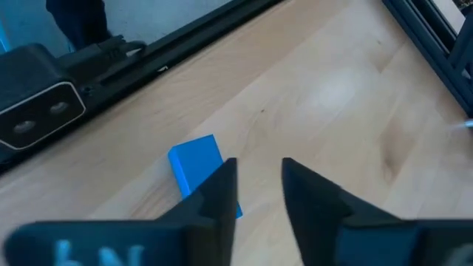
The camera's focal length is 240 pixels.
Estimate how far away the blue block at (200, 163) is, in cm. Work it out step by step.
Physical span ≈ 3.3 cm
Opposite edges: (174, 173), (221, 156)
Apparent span = √((221 − 174)² + (173 − 156)²) = 50 px
Distance = focal length × physical span ÷ apparent span = 240 × 3.3 ÷ 50 = 15.8 cm
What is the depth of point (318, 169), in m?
0.23
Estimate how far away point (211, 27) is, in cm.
22.1
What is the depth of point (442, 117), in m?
0.35
